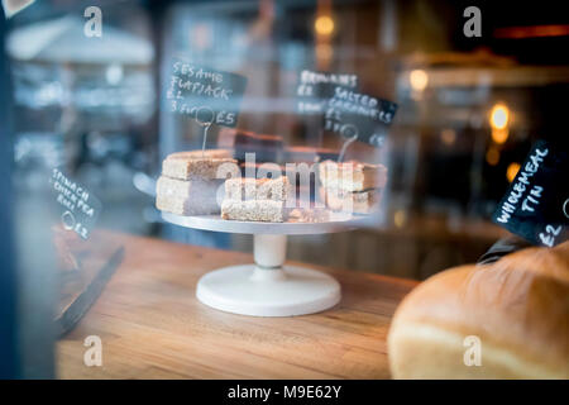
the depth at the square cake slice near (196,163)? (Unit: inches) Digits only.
41.0
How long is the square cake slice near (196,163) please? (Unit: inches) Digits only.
3.8
